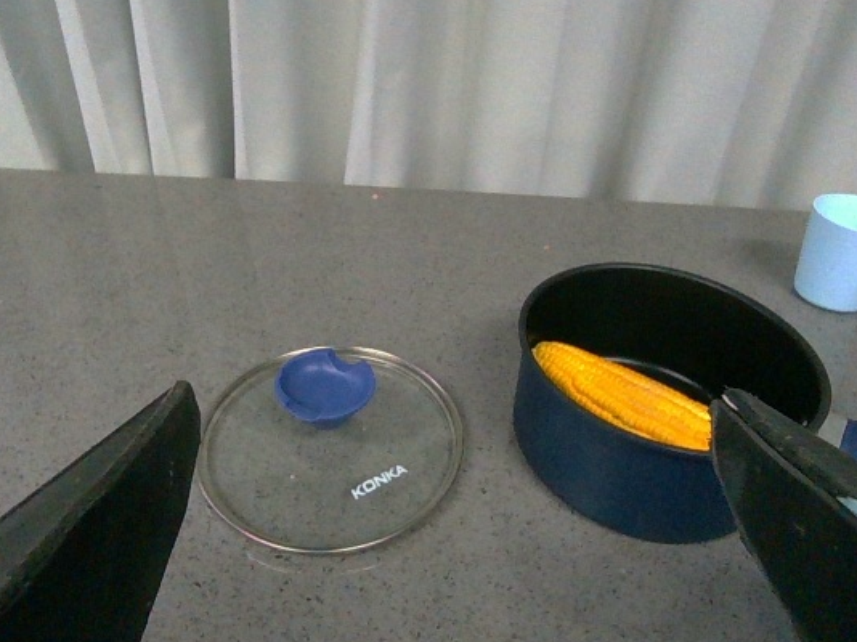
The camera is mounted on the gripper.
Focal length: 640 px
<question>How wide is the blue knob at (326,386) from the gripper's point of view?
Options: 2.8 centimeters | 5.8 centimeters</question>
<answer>5.8 centimeters</answer>
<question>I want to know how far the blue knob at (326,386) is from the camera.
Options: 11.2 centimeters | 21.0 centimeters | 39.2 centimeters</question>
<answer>39.2 centimeters</answer>
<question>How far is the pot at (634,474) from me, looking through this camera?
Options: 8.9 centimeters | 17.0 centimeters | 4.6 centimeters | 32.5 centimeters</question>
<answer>32.5 centimeters</answer>
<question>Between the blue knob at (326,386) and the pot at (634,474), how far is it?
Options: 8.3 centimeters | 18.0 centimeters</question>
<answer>18.0 centimeters</answer>
